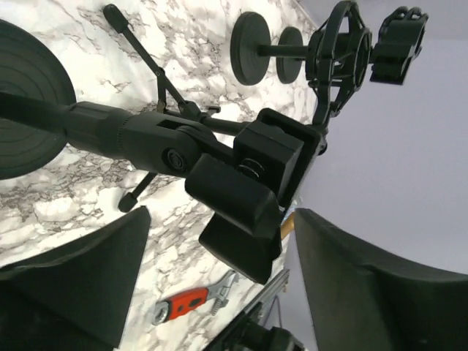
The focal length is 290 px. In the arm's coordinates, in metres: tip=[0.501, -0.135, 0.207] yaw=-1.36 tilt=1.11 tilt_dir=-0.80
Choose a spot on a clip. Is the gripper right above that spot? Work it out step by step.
Clip: pixel (245, 191)
Spot straight below the gripper: (47, 163)
Error right in the picture ≈ -0.026 m (measured parallel to the ground, though from here the point appears right of the landing spot)
Error up in the picture ≈ 0.029 m (measured parallel to the ground, though from here the point appears below the landing spot)
Picture right, in the arm's axes = (cos(yaw), sin(yaw)) = (cos(-1.36), sin(-1.36)) = (0.209, -0.978)
Picture up, in the arm's axes = (-sin(yaw), cos(yaw)) = (0.978, 0.209)
Move = error right × picture right + error up × picture up = -0.026 × (0.209, -0.978) + 0.029 × (0.978, 0.209) = (0.023, 0.031) m
Goal = tip + move = (0.501, -0.135) + (0.023, 0.031) = (0.524, -0.104) m
Length of the move = √(0.023² + 0.031²) = 0.039 m
Lined up (within 0.02 m)? 0.039 ≥ 0.02, so no
